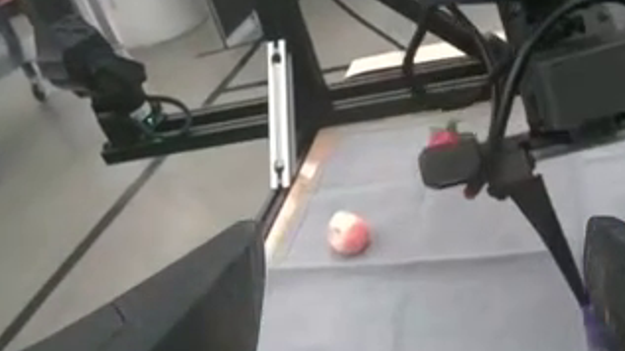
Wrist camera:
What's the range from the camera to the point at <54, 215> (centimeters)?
274.9 cm
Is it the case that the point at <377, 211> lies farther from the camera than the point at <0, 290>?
No
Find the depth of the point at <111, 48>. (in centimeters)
72.5 cm
